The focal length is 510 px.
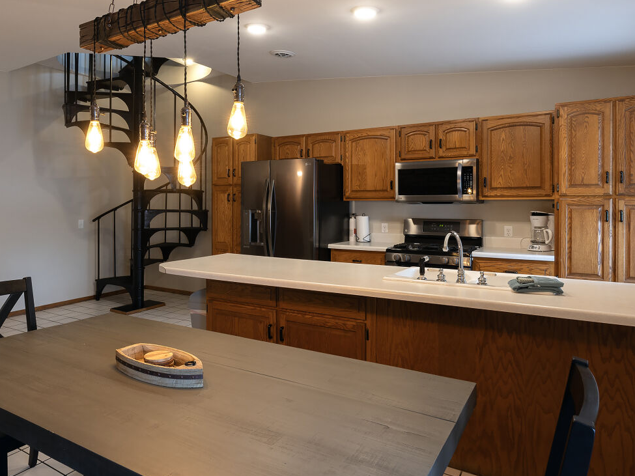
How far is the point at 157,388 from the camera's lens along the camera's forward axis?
1680 millimetres

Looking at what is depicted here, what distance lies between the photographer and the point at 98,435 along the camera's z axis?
133 centimetres

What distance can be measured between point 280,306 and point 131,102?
4.01 meters

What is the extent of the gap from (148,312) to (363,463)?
5.13 m

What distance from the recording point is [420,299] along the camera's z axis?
2412 millimetres

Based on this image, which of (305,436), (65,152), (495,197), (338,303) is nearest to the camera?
(305,436)

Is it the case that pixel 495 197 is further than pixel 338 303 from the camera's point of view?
Yes

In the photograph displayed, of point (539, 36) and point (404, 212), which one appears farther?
point (404, 212)

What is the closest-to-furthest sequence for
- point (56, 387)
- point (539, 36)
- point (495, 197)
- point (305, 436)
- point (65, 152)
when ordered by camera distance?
1. point (305, 436)
2. point (56, 387)
3. point (539, 36)
4. point (495, 197)
5. point (65, 152)

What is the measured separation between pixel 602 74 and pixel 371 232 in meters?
2.51

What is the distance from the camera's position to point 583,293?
8.00 ft

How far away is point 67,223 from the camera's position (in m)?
6.08

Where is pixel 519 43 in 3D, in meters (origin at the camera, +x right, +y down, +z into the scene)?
(1.48, -1.45, 3.84)

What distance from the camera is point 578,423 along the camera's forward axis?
1.05m

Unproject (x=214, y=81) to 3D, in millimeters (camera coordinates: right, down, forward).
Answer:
(-1333, -2010, 6395)

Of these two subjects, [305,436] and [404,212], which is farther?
[404,212]

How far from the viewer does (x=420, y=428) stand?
56.0 inches

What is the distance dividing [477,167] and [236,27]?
2.41 m

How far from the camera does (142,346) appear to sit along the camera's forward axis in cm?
191

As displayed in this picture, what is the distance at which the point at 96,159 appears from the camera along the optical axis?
6439 millimetres

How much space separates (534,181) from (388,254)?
1.37 meters

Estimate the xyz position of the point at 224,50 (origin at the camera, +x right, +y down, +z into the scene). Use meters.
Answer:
(-0.79, -1.59, 4.19)

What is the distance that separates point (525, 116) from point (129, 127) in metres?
4.40
